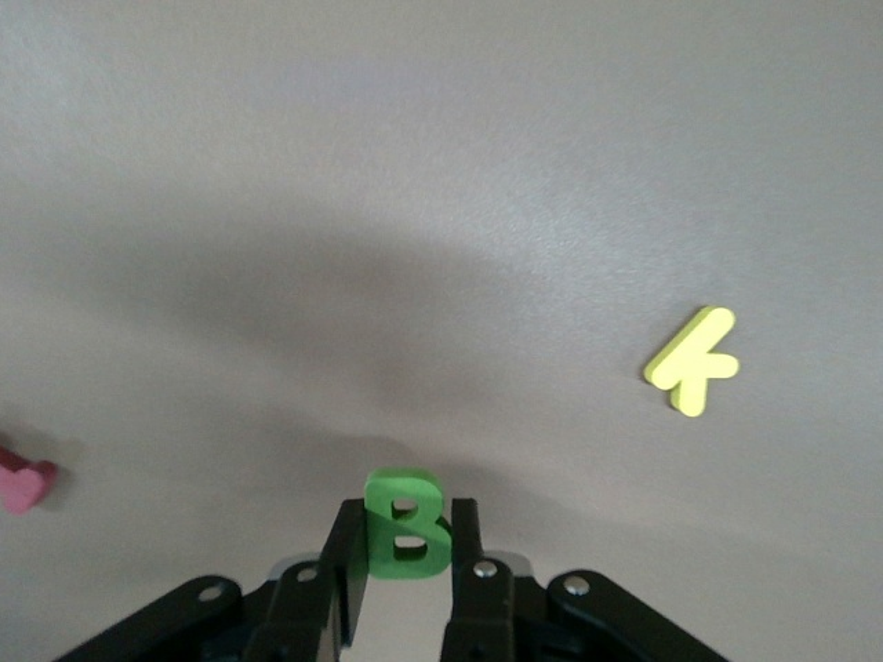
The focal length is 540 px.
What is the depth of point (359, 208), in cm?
17.2
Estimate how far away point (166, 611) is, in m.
0.103
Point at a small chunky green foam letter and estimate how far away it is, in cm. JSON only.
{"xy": [409, 531], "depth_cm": 14.8}
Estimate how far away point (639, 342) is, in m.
0.180
